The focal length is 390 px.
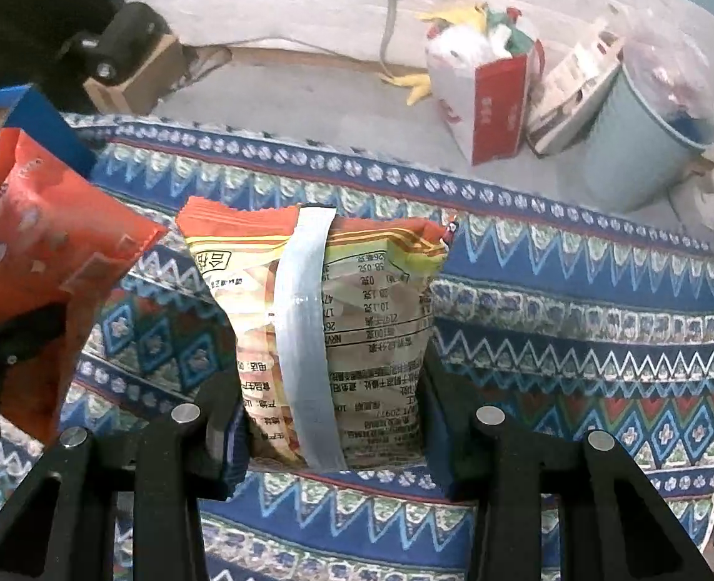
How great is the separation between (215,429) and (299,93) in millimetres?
859

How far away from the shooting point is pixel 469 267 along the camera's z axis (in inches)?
10.37

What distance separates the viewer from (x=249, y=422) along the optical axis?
0.086 meters

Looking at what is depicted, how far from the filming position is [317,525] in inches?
8.60

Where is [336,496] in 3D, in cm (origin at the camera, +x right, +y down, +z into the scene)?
(-1.2, 13.6, 22.7)

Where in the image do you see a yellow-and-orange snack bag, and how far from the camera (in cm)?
[354,292], 8.2 cm

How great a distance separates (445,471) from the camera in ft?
0.236

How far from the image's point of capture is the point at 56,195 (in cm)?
11.5

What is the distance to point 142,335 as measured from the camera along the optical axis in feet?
0.823

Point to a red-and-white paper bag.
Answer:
[486,104]

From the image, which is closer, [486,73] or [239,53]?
[486,73]

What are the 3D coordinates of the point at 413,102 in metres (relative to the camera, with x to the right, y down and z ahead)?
(0.128, -0.403, 0.764)

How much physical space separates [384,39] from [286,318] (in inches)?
32.77

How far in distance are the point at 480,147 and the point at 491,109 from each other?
0.099 meters

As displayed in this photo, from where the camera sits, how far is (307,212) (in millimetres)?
95

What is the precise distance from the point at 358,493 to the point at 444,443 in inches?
7.21

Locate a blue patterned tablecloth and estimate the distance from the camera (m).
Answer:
(573, 317), 0.253 m

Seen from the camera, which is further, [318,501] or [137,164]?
[137,164]

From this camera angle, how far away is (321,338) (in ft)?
0.264

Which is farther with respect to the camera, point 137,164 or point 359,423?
point 137,164

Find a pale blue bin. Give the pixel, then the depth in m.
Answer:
(636, 141), 0.509 m
